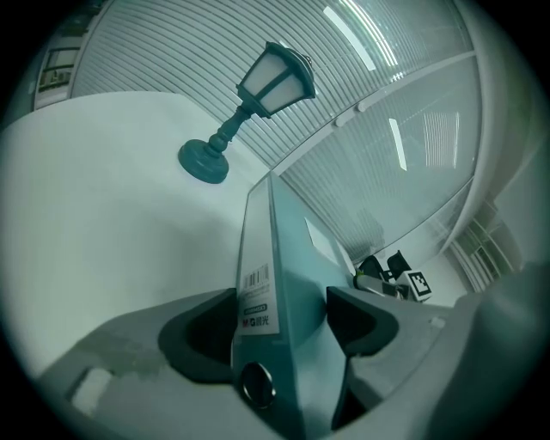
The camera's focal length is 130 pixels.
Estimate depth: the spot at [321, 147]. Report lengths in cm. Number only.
41.1
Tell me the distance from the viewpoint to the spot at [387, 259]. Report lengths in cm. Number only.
88.3
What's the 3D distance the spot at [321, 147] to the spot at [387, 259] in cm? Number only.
107.3
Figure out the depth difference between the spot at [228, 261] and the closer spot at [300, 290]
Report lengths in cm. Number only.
3.7
